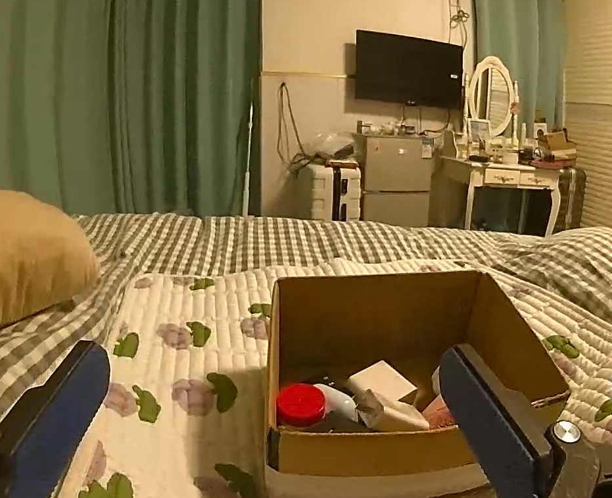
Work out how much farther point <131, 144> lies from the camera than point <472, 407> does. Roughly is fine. about 7 feet
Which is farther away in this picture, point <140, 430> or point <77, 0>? point <77, 0>
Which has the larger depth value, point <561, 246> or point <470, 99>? point <470, 99>
